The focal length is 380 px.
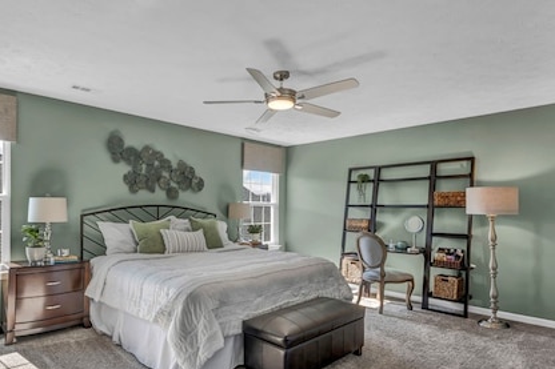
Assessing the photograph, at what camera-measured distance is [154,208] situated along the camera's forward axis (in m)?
5.05

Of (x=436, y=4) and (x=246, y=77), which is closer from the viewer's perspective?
(x=436, y=4)

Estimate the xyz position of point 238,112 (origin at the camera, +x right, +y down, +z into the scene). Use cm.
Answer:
(-51, -88, 478)

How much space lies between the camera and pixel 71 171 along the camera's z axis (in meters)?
4.21

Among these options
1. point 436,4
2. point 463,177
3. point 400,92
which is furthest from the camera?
point 463,177

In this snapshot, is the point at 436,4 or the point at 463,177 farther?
the point at 463,177

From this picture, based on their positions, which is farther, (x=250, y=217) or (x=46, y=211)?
(x=250, y=217)

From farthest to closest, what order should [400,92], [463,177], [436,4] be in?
[463,177], [400,92], [436,4]

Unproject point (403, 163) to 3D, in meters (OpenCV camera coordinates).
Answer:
(1.77, -0.29, 5.76)

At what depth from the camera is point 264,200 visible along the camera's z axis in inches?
276

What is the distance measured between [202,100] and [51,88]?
1550 millimetres

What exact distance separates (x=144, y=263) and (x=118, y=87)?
1.79 m

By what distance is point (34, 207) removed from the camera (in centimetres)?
358

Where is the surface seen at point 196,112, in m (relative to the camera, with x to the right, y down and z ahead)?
(-1.03, -0.89, 4.78)

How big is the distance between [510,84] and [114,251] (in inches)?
172

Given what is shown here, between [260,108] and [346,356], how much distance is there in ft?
9.55

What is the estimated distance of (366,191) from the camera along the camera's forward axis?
6165 mm

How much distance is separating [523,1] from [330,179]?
14.0ft

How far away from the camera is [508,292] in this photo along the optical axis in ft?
15.9

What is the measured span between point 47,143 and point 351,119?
370 centimetres

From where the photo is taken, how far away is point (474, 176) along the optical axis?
204 inches

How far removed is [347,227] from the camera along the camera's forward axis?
20.3 feet

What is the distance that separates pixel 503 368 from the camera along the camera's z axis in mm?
3314
